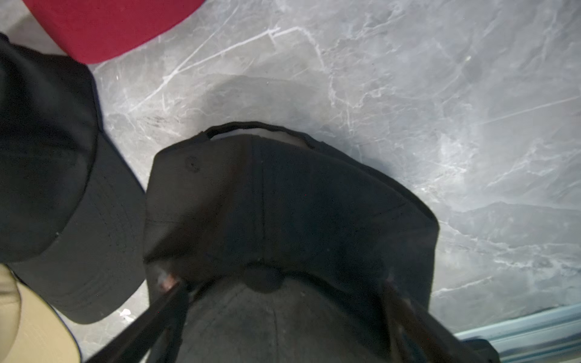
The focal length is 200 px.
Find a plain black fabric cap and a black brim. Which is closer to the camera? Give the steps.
Plain black fabric cap: pixel (73, 198), depth ≈ 17.2 cm
Black brim: pixel (85, 275), depth ≈ 20.0 cm
Compare the depths: 17.2 < 20.0
Closer: plain black fabric cap
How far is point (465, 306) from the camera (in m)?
0.19
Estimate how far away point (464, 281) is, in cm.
18.7
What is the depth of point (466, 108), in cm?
15.6
